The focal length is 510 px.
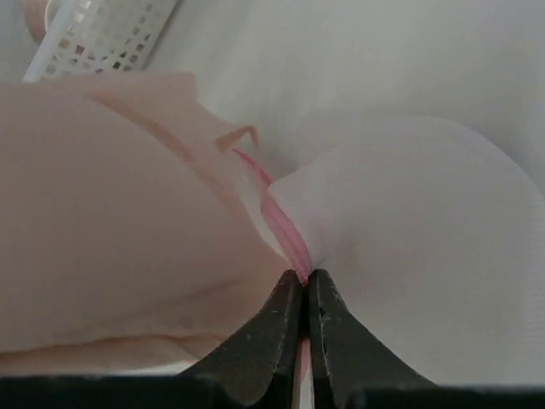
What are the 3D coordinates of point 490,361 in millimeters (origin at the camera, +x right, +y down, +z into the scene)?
(115, 83, 255)

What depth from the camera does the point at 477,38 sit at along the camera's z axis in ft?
0.950

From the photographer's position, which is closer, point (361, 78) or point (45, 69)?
point (361, 78)

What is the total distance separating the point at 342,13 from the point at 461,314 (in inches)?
8.47

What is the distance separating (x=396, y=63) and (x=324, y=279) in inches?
8.87

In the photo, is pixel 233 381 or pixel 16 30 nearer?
pixel 233 381

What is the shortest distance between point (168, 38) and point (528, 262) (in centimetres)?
34.1

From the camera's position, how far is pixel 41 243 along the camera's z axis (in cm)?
15.6

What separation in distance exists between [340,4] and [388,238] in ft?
0.557

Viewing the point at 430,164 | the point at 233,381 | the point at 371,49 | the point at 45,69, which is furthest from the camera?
the point at 45,69

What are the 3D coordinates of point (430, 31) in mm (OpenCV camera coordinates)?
(99, -108, 307)

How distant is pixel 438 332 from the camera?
0.880ft

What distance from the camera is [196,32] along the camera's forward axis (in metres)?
0.425

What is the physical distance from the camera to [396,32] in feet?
1.053

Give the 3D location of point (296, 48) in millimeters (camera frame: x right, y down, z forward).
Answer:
(18, -112, 364)

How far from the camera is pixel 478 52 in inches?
11.33

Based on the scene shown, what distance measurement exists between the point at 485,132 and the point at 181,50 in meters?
0.265

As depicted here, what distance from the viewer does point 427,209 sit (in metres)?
0.284

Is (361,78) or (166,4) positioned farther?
(166,4)

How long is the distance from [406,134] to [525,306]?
0.391ft

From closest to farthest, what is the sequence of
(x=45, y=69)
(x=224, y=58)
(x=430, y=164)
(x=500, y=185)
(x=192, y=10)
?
(x=500, y=185), (x=430, y=164), (x=45, y=69), (x=224, y=58), (x=192, y=10)

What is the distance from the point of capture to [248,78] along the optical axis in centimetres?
38.6

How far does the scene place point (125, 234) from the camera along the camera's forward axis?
0.526 ft
